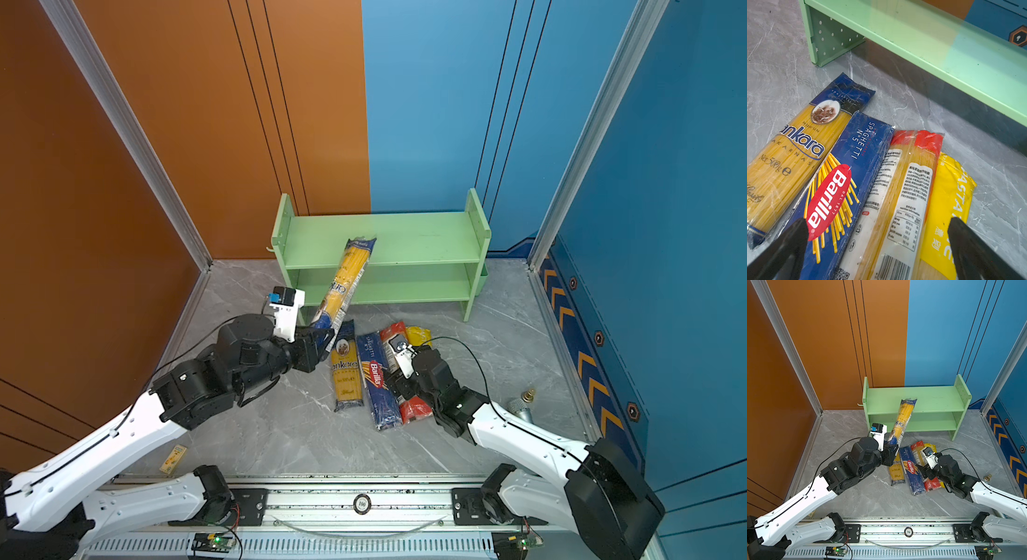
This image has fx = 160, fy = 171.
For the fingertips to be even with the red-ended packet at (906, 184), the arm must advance 0.089 m.
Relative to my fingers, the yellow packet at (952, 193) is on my right.
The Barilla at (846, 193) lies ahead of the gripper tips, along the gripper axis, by 0.075 m.
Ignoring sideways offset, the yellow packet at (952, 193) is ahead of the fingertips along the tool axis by 0.097 m.
